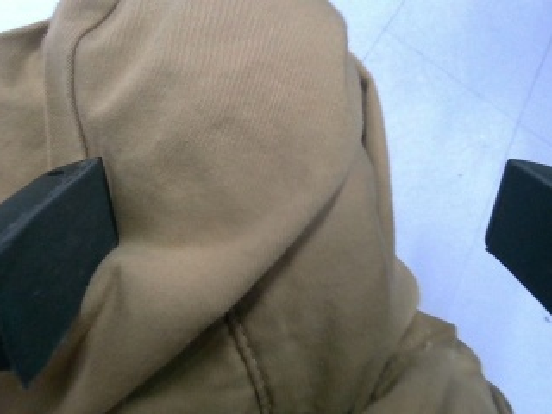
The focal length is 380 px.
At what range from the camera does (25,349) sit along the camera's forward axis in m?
0.06

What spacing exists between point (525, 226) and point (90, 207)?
0.305ft

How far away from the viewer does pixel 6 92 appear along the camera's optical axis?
0.12m

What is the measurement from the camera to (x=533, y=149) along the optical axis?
0.676 feet

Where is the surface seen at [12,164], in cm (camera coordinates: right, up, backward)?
(-8.3, 1.3, -11.8)

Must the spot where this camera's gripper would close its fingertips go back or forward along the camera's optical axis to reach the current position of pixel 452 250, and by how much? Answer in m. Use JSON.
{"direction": "forward", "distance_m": 0.065}

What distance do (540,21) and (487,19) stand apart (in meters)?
0.04

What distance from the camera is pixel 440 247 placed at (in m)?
0.17

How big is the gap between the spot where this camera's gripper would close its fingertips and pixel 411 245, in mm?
86

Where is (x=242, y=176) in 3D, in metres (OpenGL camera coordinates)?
(-0.007, 0.007, -0.083)

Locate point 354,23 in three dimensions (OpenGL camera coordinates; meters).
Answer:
(0.043, 0.102, -0.206)

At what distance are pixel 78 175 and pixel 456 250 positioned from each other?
160 millimetres

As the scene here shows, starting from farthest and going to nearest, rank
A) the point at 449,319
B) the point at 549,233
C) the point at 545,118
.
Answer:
1. the point at 545,118
2. the point at 449,319
3. the point at 549,233

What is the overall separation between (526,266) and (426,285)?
89 mm

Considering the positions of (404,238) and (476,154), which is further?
(476,154)

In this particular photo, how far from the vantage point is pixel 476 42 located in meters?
0.22

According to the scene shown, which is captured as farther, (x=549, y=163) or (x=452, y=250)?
(x=549, y=163)

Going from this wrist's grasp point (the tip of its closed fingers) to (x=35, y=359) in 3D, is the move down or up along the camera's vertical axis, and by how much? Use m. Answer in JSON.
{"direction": "down", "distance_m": 0.030}

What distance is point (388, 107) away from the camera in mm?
192

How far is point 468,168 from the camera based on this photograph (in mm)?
191

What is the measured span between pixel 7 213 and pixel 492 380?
18.1 centimetres

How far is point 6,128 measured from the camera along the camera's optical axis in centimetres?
12.0

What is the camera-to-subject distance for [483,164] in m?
0.19

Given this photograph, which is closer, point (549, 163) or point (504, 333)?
point (504, 333)

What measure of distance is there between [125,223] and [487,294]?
6.27 inches

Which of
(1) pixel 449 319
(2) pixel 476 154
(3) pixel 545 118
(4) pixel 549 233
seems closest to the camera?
(4) pixel 549 233

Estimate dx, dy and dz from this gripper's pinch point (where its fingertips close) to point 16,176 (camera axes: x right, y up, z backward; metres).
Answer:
(-0.087, 0.005, -0.009)
